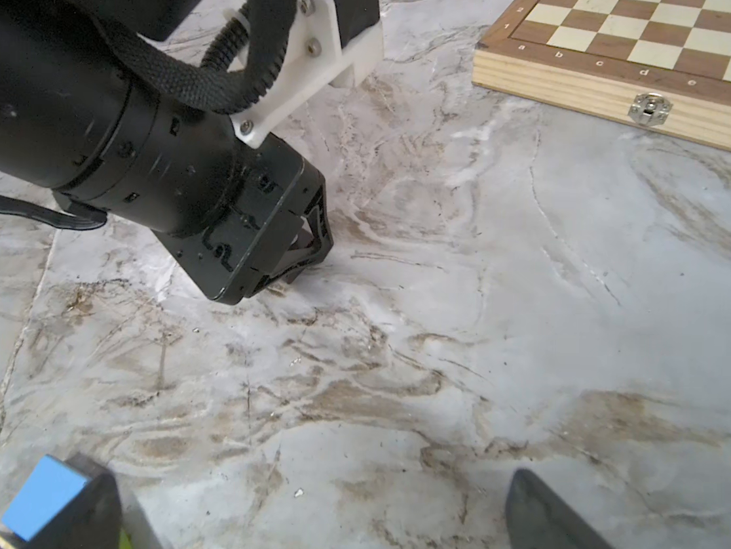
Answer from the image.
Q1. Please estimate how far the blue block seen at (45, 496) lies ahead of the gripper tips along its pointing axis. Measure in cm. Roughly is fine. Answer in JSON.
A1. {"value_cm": 7}

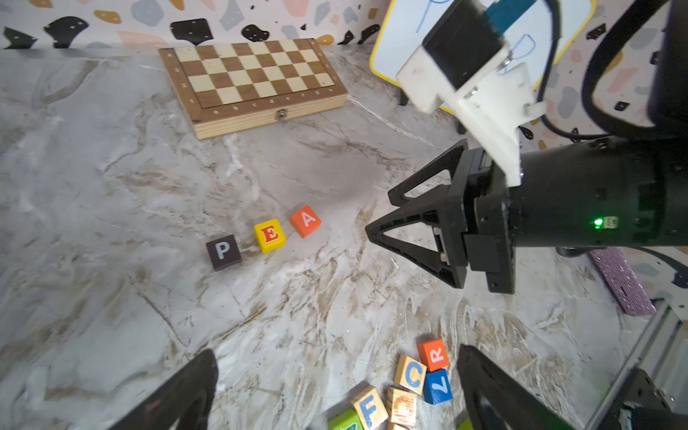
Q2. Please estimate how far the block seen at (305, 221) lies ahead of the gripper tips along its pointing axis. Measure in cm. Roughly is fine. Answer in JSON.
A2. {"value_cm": 21}

